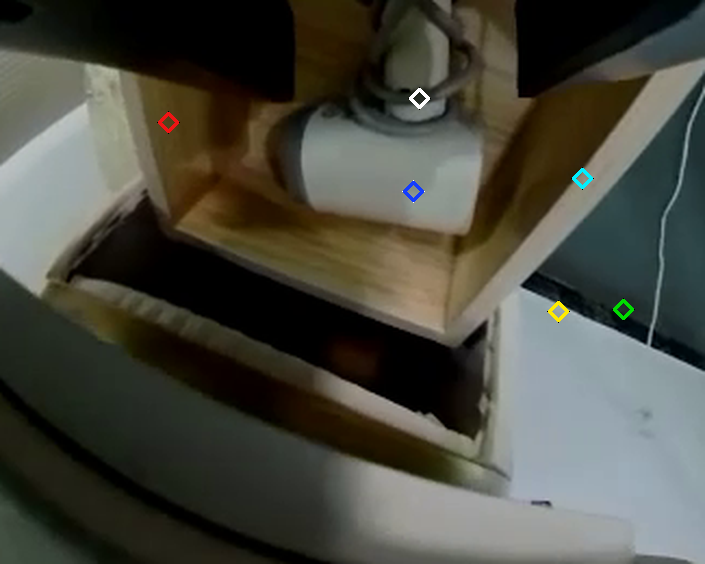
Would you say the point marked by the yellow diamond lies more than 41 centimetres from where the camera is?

yes

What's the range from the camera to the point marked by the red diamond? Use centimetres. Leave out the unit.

16.1

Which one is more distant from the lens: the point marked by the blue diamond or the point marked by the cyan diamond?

point marked by the blue diamond

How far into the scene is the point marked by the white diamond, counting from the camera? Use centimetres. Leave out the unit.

13.3

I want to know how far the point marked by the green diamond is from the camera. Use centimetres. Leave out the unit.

95.0

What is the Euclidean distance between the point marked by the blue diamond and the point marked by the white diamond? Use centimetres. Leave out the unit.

4.7

